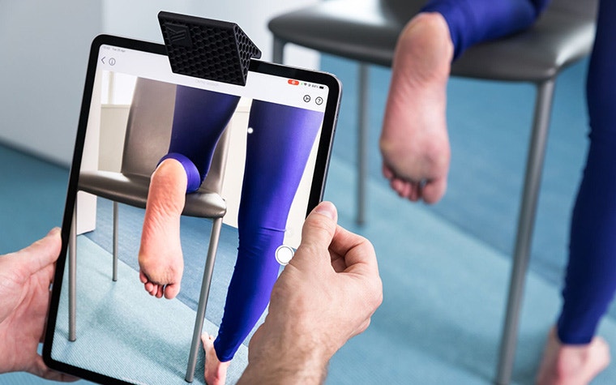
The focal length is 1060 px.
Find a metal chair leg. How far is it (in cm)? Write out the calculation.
Pixel: (363, 144)
Opposite edges: (361, 224), (363, 63)
Apparent size = sqrt((363 - 361)**2 + (224 - 63)**2) = 161 px
True size ~ 32.8 cm
Depth = focal length * true size / apparent size = 1060 * 32.8 / 161 = 216.0 cm
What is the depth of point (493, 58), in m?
1.563
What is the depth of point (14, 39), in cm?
223.6
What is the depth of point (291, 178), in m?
1.079
